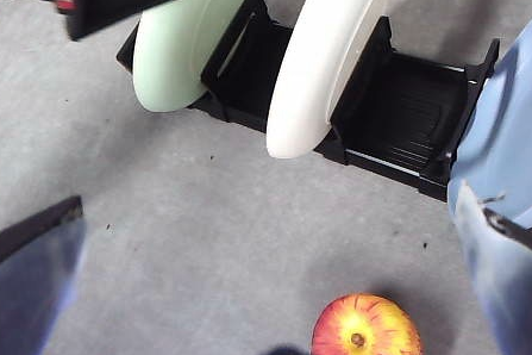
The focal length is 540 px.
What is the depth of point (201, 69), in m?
0.479
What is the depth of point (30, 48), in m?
0.694
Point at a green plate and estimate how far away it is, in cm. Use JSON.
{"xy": [201, 2], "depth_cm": 41.8}
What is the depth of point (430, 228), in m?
0.428
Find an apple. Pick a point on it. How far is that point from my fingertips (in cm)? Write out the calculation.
Where the fingertips would meet: pixel (276, 211), depth ≈ 13.4 cm
Apple: pixel (368, 344), depth ≈ 34.3 cm
Forward = object depth − fingertip depth = 34.3 − 13.4 = 20.9 cm
Right of the fingertips ≈ 5.8 cm
Down from the fingertips ≈ 12.5 cm
Distance = √(forward² + right² + down²) = √(20.9² + 5.8² + 12.5²) = 25.0 cm
